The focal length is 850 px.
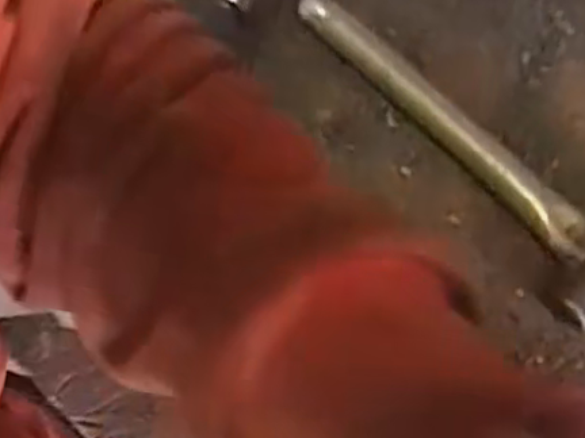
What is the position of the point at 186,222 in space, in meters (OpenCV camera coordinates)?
(-0.025, 0.001, 0.212)

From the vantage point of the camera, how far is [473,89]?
48.5 centimetres

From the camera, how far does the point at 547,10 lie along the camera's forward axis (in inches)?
19.48

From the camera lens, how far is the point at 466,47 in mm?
498

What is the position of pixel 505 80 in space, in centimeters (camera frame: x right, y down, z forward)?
(12.3, -8.0, 48.6)

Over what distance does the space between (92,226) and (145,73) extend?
43mm

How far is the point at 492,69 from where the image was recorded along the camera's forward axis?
488mm

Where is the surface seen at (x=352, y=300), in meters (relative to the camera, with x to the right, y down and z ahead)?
(0.014, 0.018, 0.187)

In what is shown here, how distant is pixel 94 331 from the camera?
9.98 inches

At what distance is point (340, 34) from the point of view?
1.591ft

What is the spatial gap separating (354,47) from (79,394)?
9.43 inches

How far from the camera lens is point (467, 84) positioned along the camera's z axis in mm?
486

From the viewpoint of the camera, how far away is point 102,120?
9.08 inches

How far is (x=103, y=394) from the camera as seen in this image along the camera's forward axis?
450mm
